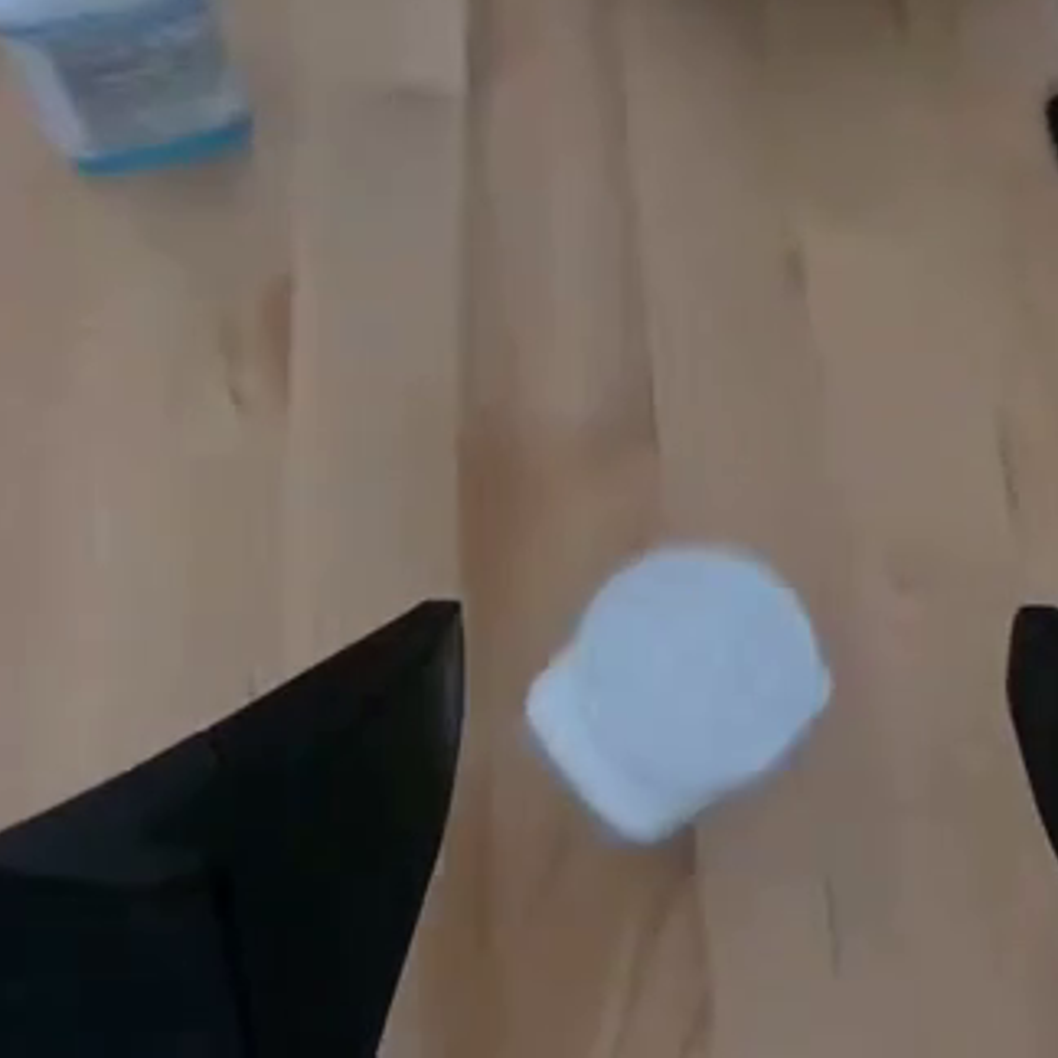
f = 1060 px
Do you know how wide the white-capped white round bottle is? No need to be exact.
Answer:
Probably around 2 inches.
